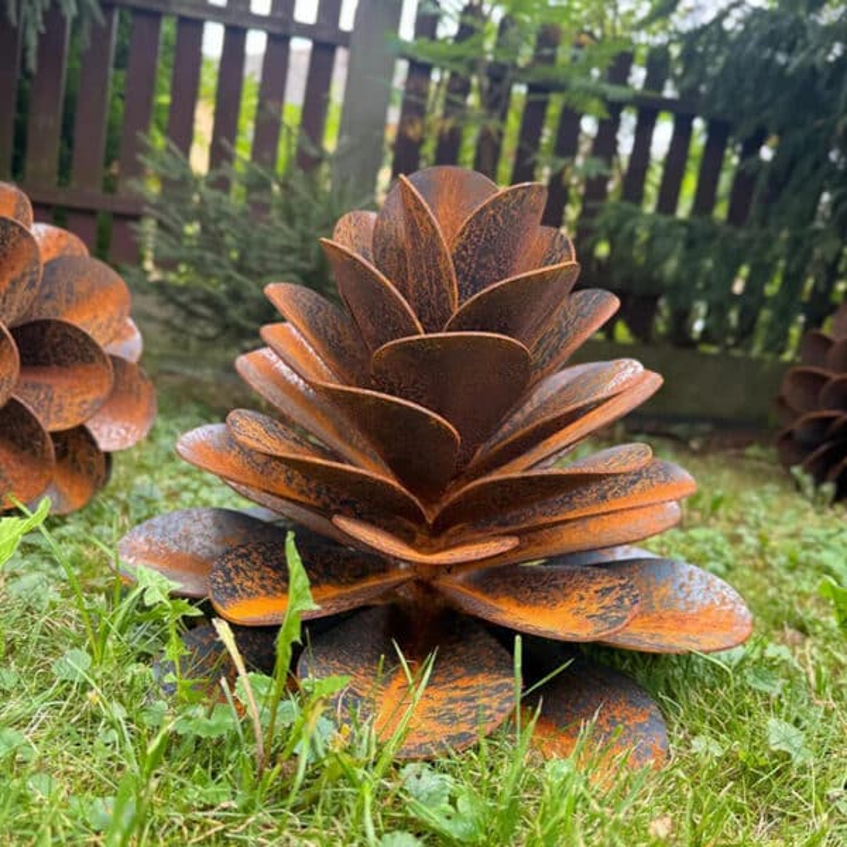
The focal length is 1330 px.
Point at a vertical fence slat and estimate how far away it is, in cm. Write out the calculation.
Location: (634, 192)
Opposite edges: (637, 336), (651, 51)
Apparent span = sqrt((651 - 637)**2 + (336 - 51)**2) = 285 px
Actual span ~ 95.0 cm
Distance from the camera = focal length * actual span / apparent span = 1330 * 95.0 / 285 = 443.3 cm
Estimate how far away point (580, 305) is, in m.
1.575
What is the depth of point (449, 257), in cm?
145.8
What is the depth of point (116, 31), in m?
3.948
